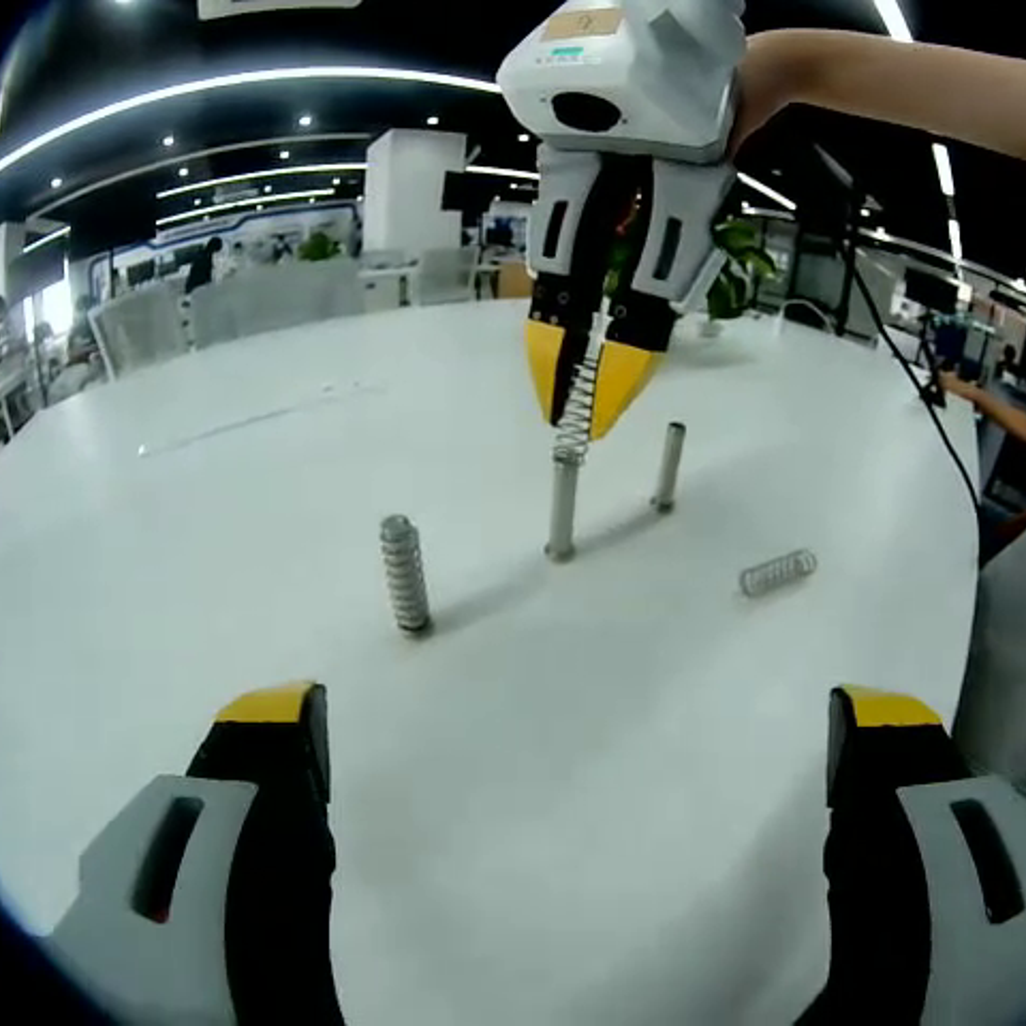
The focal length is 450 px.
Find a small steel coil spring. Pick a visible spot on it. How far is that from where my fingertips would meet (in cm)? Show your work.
Where the fingertips would meet: pixel (579, 711), depth ≈ 11.6 cm
Small steel coil spring: pixel (576, 426), depth ≈ 20.3 cm
Forward = object depth − fingertip depth = 20.3 − 11.6 = 8.7 cm
Right of the fingertips ≈ 0.1 cm
Down from the fingertips ≈ -9.2 cm
Distance = √(forward² + right² + down²) = √(8.7² + 0.1² + (-9.2)²) = 12.7 cm
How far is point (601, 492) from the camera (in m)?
0.312
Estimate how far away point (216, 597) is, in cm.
19.0
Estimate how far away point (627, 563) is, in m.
0.248
